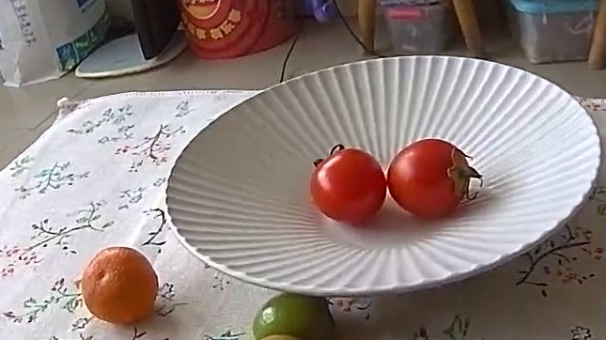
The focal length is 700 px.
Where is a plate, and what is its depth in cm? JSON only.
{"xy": [227, 207], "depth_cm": 33.1}
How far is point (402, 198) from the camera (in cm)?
32.3
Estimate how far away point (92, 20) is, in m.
1.58
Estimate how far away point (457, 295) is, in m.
0.29
